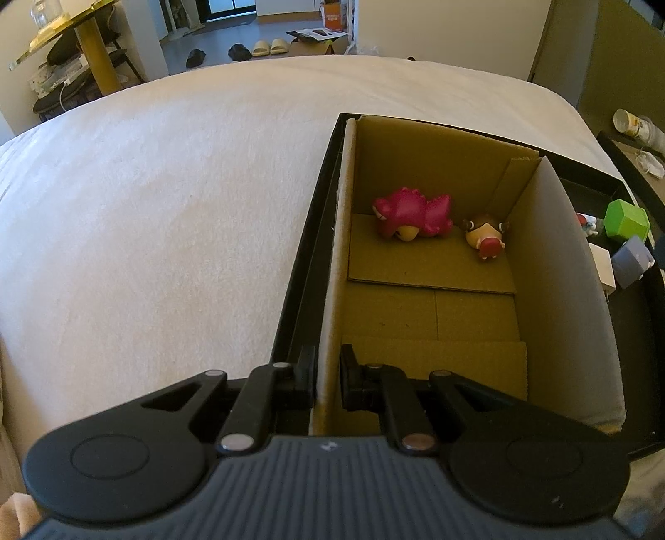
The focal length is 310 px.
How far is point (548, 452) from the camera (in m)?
0.045
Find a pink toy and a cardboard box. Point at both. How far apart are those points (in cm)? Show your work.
Pink toy: pixel (405, 214), depth ≈ 21.1 cm
Cardboard box: pixel (523, 323), depth ≈ 19.5 cm
Gap across the image ≈ 11.9 cm
Depth gap = 21.1 - 19.5 = 1.6 cm
Distance = √(gap across the image² + depth gap²) = √(11.9² + 1.6²) = 12.0 cm
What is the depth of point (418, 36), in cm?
101.8
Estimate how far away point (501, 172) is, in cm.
19.1
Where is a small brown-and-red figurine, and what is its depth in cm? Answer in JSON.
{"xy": [483, 229], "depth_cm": 21.5}
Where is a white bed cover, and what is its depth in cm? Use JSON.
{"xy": [153, 210], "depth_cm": 28.0}
